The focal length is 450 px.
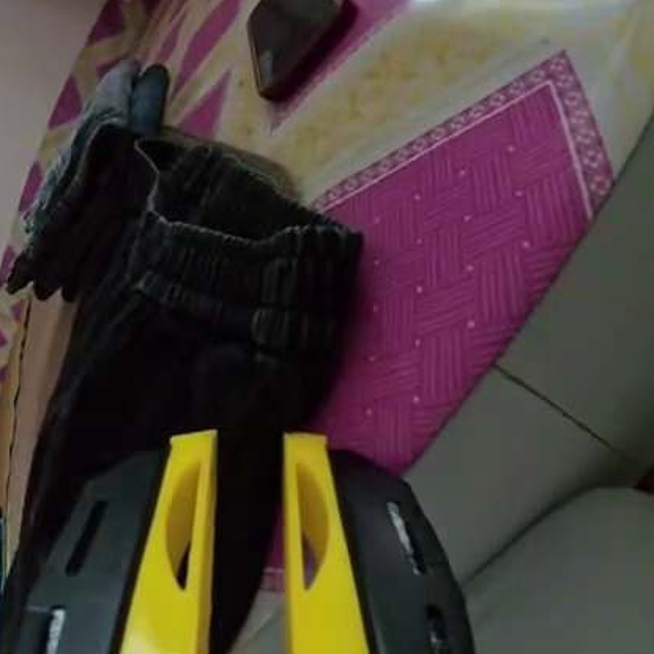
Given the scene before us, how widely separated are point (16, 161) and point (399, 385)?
8.152ft

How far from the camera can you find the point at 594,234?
175 millimetres

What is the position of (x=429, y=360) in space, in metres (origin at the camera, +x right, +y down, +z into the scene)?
(0.047, 0.014, 0.207)

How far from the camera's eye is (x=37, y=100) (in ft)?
6.01

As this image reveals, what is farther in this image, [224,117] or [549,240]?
[224,117]

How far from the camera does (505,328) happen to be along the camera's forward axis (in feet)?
0.61

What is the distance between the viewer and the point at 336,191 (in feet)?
0.95

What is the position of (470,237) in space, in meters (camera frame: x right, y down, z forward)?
(0.066, -0.043, 0.208)

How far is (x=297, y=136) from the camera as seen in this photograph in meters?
0.34

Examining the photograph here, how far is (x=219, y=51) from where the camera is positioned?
1.866 ft

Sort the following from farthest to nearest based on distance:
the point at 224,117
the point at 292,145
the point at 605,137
the point at 224,117 > the point at 292,145 > the point at 605,137

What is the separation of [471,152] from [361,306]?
0.10m

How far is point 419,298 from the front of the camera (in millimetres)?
220

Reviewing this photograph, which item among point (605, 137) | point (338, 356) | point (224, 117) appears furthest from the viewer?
point (224, 117)

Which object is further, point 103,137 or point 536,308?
point 103,137

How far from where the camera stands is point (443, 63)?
247 millimetres

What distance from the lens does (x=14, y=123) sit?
72.04 inches

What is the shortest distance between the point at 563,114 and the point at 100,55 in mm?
2367

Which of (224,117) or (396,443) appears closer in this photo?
(396,443)

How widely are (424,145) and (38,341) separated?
4.527 feet

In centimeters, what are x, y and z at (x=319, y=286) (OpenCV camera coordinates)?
(-0.4, -2.1, 23.3)

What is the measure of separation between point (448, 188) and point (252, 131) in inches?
9.73

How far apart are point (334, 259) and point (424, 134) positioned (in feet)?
0.29
